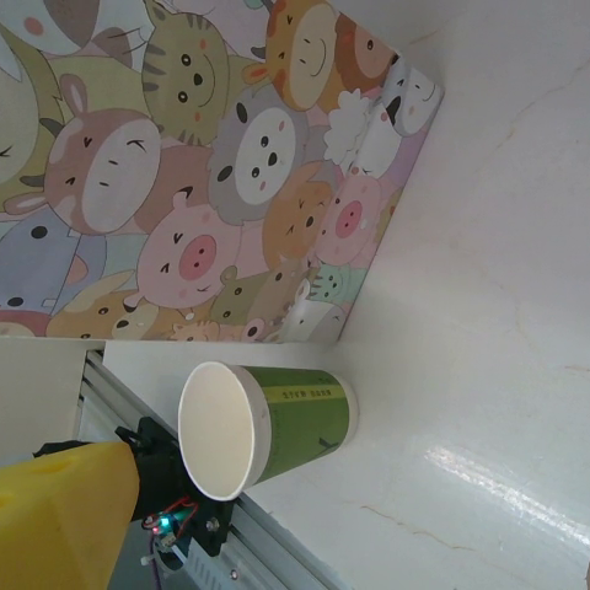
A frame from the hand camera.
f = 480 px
Pulling the cartoon-printed paper gift bag located at x=196, y=162 toward the side edge of the photo it's farthest from: left or right? Answer: right
For the cartoon-printed paper gift bag located at x=196, y=162 to come late in a sideways sweep across the picture, which side should the sweep start on, right or left? Answer: right
